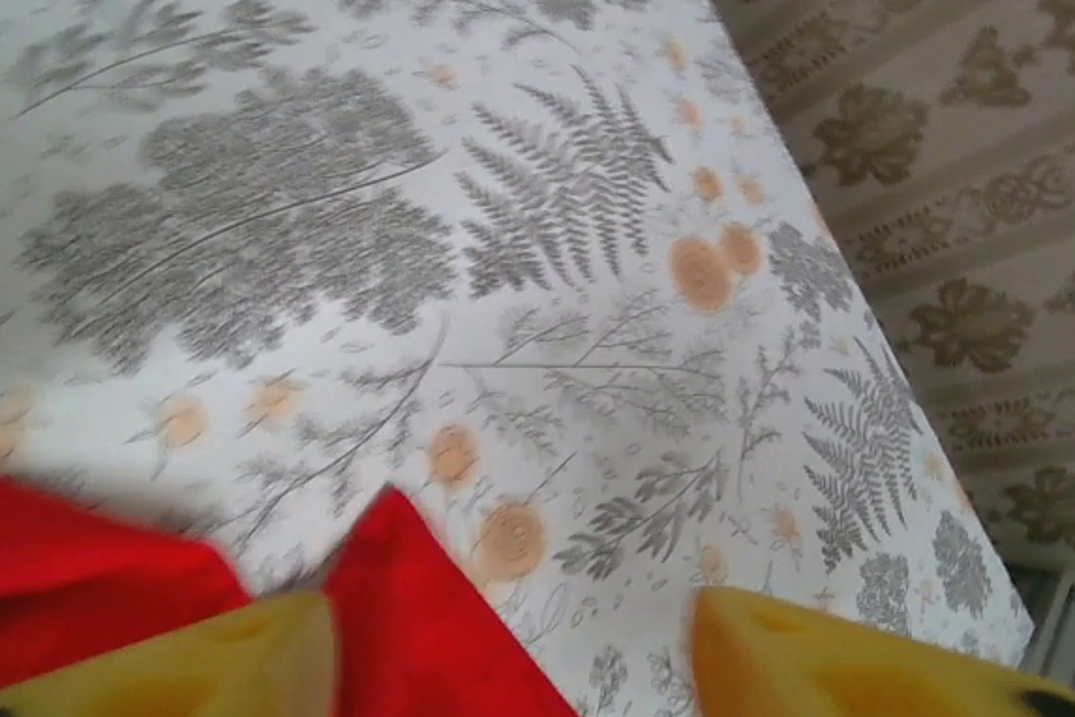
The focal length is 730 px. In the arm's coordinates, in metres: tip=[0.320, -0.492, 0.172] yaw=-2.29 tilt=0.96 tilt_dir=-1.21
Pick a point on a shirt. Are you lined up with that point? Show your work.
Shirt: pixel (436, 672)
Where the gripper would land, going straight down: (224, 628)
Error right in the image ≈ 0.066 m
Error up in the image ≈ -0.014 m
Image right, in the arm's axes = (cos(yaw), sin(yaw)) = (cos(-2.29), sin(-2.29)) = (-0.659, -0.752)
Image up, in the arm's axes = (-sin(yaw), cos(yaw)) = (0.752, -0.659)
Move = error right × image right + error up × image up = 0.066 × (-0.659, -0.752) + (-0.014) × (0.752, -0.659) = (-0.054, -0.040) m
New position = tip + move = (0.320, -0.492) + (-0.054, -0.040) = (0.266, -0.532) m
Length of the move = √((-0.054)² + (-0.040)²) = 0.067 m
Lined up (within 0.02 m)? 0.067 ≥ 0.02, so no
